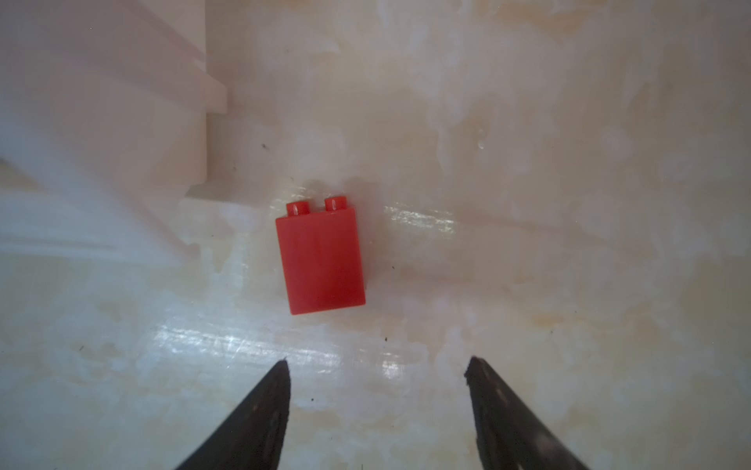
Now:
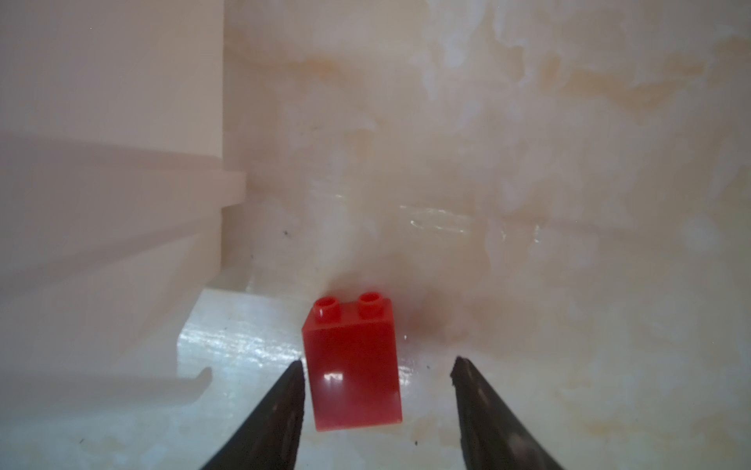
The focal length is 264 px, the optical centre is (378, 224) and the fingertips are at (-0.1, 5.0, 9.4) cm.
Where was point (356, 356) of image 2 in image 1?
[324, 244]
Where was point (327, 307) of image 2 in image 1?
[300, 204]
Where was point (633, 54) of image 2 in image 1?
out of view
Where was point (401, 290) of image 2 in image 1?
[366, 196]
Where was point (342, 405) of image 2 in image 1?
[313, 288]
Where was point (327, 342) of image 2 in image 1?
[298, 230]
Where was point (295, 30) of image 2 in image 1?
out of view
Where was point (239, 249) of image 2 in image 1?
[223, 161]
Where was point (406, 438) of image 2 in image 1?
[376, 334]
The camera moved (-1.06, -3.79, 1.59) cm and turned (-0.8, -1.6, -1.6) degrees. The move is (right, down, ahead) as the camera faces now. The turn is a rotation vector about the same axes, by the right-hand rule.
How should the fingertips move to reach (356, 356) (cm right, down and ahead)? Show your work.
Same point in image 1: (324, 244)
Lens distortion: small
Corrected for the turn = (324, 244) rotated by (0.8, 1.6, 1.6) degrees = (331, 239)
Shift in y = 239 - 356 = -117 px
Pixels from centre = 239 - 224 = 15 px
Depth = (focal length × move down - pixels from centre × move ahead) / shift = (264 × (-3.79) - 15 × 1.59) / (-117) = (-1000.56 - 23.85) / (-117) = -1024.41 / (-117) = 8.8 cm
Right of the camera ≈ -0.7 cm
Down from the camera ≈ 4.1 cm
Offset = (right, down, depth) - fingertips = (-0.7, 4.1, 8.8) - (-0.1, 5.0, 9.4) = (-0.6, -0.9, -0.6) cm
Between the fingers? maybe
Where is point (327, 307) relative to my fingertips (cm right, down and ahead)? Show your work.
Same point in image 1: (300, 204)
Lens distortion: small
Corrected for the turn = (300, 204) rotated by (0.8, 1.6, 1.6) degrees = (308, 198)
Shift in y = 198 - 307 = -109 px
Pixels from centre = 198 - 224 = -26 px
Depth = (focal length × move down - pixels from centre × move ahead) / shift = (264 × (-3.79) - (-26) × 1.59) / (-109) = (-1000.56 - (-41.34)) / (-109) = -959.22 / (-109) = 8.8 cm
Right of the camera ≈ -1.7 cm
Down from the camera ≈ 2.6 cm
Offset = (right, down, depth) - fingertips = (-1.7, 2.6, 8.8) - (-0.1, 5.0, 9.4) = (-1.6, -2.4, -0.6) cm
Between the fingers? no
